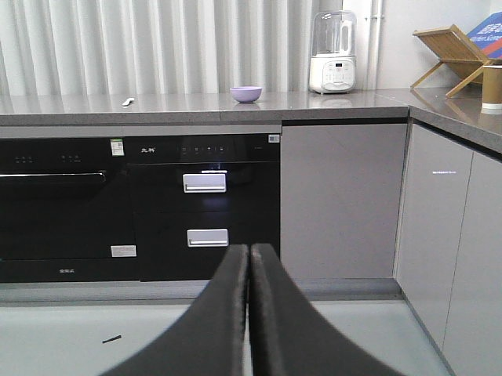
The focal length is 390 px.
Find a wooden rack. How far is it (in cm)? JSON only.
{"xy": [451, 48], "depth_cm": 166.6}
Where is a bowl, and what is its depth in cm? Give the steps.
Pixel: (245, 92)
Opposite edges: (231, 94), (260, 94)
Apparent span = 260 - 231 = 29 px
Actual span ≈ 11.7 cm
Distance = focal length × actual span / apparent span = 390 × 11.7 / 29 = 157.3 cm
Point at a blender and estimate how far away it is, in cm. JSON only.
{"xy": [335, 53], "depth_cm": 180.1}
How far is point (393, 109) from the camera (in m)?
1.40
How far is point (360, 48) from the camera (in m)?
1.93
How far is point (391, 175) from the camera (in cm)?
149.0
